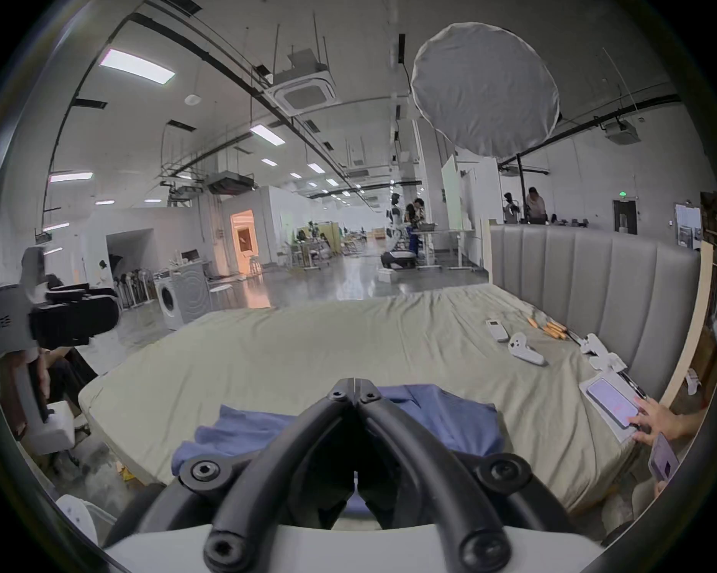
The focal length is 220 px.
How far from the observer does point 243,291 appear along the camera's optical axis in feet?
14.75

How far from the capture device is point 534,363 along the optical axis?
44.3 centimetres

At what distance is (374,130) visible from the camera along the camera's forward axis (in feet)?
21.89

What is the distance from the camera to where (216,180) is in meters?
5.44

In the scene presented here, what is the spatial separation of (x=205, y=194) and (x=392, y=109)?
7.03 meters

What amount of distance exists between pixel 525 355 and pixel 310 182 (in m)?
8.38

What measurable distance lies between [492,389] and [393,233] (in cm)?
410.3

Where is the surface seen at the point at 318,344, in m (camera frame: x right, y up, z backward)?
(-0.146, -0.211, -0.762)

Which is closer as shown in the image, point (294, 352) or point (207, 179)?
point (294, 352)

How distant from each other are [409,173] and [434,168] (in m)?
1.67

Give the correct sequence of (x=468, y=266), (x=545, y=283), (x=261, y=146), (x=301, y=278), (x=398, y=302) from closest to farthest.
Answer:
(x=545, y=283) < (x=398, y=302) < (x=468, y=266) < (x=301, y=278) < (x=261, y=146)

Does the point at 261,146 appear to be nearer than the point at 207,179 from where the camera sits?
No

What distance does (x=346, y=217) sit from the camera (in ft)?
24.37

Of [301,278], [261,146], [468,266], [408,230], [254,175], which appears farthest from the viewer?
[254,175]

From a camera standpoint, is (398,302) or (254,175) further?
(254,175)

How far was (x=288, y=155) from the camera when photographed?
22.325 feet

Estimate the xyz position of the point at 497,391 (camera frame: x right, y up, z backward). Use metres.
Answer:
(0.326, -0.245, -0.402)

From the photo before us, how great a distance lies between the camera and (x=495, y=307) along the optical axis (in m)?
0.83

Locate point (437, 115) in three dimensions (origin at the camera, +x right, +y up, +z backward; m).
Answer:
(0.474, 1.022, -0.976)

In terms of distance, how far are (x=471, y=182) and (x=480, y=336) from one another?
3.60 meters

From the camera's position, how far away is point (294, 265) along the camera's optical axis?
6664mm

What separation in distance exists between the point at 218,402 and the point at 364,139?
887.2cm

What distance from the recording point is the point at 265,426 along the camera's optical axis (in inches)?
14.91
